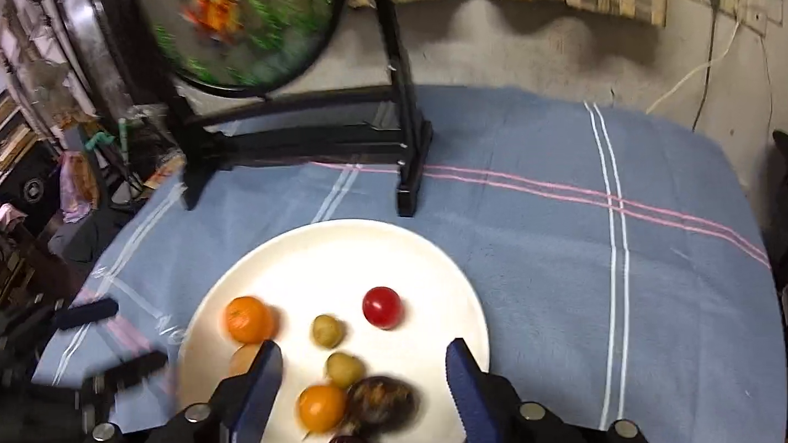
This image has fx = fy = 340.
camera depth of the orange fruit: 208 mm
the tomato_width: 35 mm
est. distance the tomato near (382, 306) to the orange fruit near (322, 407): 88 mm
